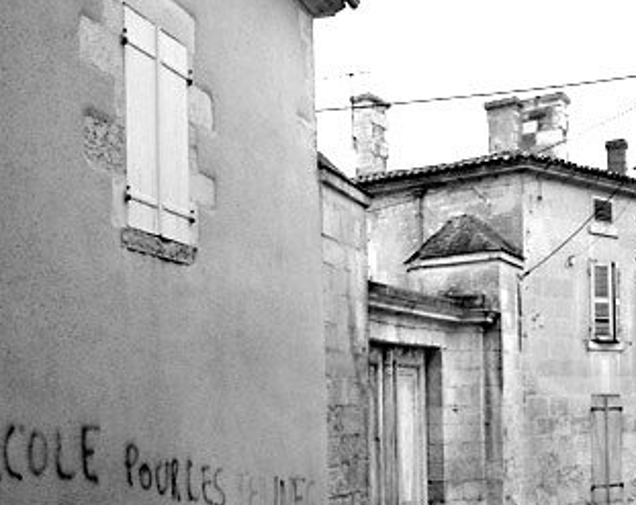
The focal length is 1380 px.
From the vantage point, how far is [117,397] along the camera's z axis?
27.5 ft

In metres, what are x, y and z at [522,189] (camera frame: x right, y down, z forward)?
(3.00, -0.94, 20.50)

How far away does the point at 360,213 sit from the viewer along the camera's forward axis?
13378 millimetres

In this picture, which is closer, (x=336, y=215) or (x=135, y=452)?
(x=135, y=452)

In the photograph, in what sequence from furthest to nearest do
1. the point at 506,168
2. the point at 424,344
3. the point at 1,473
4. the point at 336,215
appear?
the point at 506,168
the point at 424,344
the point at 336,215
the point at 1,473

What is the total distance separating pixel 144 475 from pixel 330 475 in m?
3.73

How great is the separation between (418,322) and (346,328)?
12.6 ft

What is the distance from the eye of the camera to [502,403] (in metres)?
18.4

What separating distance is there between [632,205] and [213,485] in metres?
14.3

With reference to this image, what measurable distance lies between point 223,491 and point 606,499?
1278 centimetres

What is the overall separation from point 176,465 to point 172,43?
9.41 ft

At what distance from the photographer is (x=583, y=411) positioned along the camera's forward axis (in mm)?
21026

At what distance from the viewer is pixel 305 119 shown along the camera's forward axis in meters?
12.1

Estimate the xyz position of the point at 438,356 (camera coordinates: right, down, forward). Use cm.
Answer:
(149, 129, 1734)

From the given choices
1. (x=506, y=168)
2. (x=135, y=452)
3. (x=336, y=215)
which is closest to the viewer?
(x=135, y=452)

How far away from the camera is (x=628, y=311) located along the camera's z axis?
22.3 meters

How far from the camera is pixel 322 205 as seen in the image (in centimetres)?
1235

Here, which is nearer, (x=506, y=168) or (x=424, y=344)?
(x=424, y=344)

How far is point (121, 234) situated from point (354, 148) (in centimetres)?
1491

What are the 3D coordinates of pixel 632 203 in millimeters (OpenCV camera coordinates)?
(5061, -797, 22599)

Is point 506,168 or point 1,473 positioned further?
point 506,168

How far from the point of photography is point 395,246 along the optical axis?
21.5m

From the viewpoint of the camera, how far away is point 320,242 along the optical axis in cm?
1221
